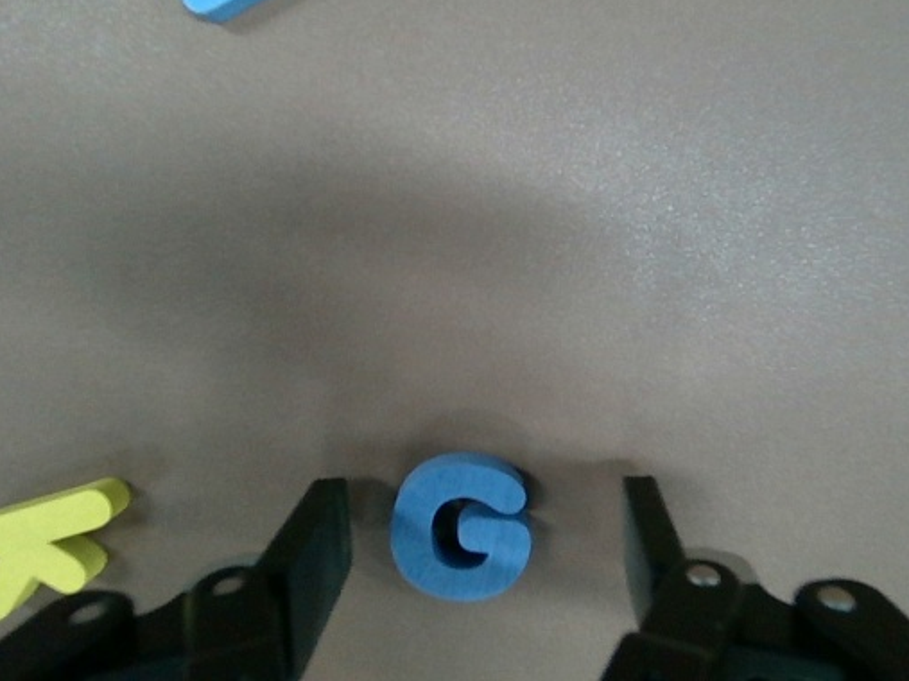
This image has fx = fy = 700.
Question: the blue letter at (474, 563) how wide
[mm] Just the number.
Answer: 29

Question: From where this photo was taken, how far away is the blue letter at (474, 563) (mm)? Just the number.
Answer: 153

